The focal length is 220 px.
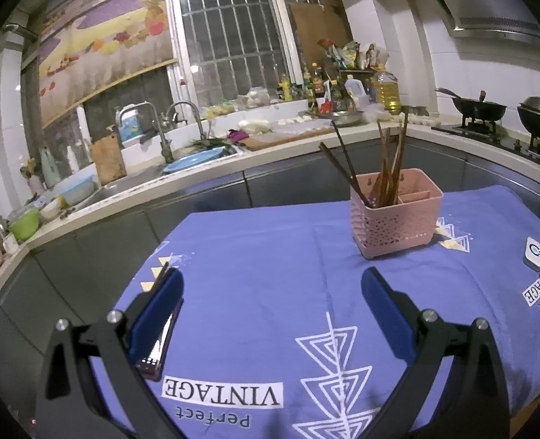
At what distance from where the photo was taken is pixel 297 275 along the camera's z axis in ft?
1.18

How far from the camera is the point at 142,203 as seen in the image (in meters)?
0.67

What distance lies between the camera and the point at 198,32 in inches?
38.81

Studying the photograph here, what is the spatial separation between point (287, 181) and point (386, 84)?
832 mm

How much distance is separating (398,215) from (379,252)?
0.252ft

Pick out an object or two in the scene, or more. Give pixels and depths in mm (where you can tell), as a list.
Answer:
- table [233, 271]: 394 mm
- pink perforated utensil basket [395, 215]: 302 mm
- brown chopsticks [391, 165]

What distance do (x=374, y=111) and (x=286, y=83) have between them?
0.55 metres

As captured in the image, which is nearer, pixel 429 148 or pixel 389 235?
pixel 389 235

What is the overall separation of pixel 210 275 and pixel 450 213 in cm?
56.7

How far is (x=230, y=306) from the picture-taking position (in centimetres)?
32.5

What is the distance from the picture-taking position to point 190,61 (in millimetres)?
1055

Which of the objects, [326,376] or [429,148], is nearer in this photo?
[326,376]

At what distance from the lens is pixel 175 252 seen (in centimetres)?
47.6

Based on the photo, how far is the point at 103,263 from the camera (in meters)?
0.69

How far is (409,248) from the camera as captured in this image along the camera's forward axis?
0.35 meters

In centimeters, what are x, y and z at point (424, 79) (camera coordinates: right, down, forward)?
(93.5, -83.2, 86.0)

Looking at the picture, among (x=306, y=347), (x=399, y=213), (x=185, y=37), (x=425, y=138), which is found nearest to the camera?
(x=306, y=347)

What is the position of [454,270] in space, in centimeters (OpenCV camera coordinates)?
(31.9, 9.2, 26.9)
